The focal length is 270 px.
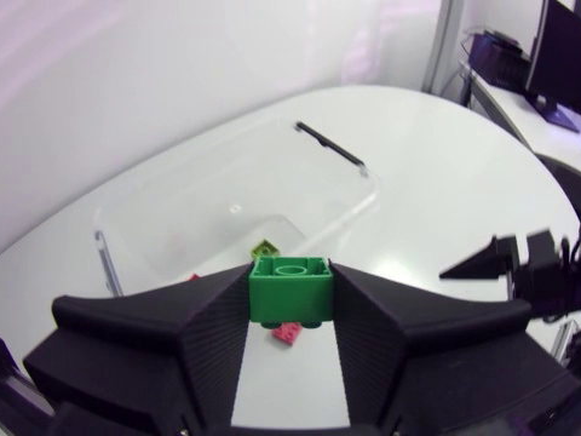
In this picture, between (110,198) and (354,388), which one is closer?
(354,388)

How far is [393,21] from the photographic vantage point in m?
0.769

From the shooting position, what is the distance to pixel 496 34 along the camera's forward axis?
0.758 metres

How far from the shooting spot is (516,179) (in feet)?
1.731

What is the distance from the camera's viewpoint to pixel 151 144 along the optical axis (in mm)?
579

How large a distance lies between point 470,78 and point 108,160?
4.851 feet

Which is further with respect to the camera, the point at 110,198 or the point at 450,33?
the point at 450,33

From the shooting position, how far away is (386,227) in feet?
1.494

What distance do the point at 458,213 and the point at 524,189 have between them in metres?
0.273

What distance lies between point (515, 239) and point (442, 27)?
29.39 inches

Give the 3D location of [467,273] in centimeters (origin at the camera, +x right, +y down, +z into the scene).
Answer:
(20.4, 6.7, 26.6)

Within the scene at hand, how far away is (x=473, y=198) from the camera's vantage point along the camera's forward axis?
1.615ft

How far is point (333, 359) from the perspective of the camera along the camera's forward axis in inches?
12.91

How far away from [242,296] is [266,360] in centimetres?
28.8

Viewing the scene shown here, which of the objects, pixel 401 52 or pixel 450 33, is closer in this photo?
pixel 450 33

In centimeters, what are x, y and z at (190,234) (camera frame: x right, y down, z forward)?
(-17.2, 3.0, 45.2)

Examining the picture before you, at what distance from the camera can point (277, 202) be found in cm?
49.3

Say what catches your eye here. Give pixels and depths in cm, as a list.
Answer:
- red brick [286,333]: 33.2 cm
- bright green brick [292,282]: 10.0 cm
